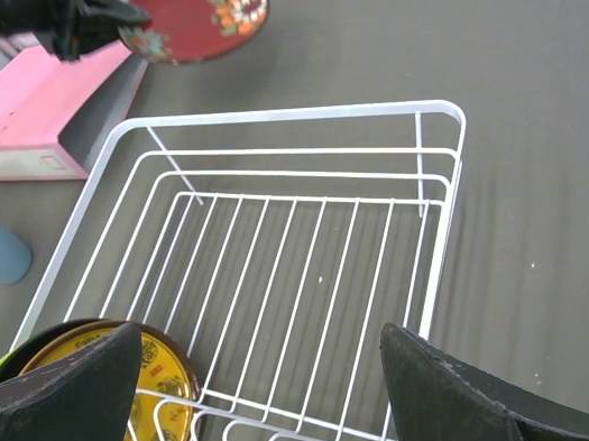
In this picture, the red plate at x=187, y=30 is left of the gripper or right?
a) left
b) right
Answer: a)
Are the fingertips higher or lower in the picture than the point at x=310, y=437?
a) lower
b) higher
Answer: b)
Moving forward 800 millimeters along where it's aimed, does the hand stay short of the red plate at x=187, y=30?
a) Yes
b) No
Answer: b)
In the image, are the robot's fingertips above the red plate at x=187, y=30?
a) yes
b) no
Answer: b)
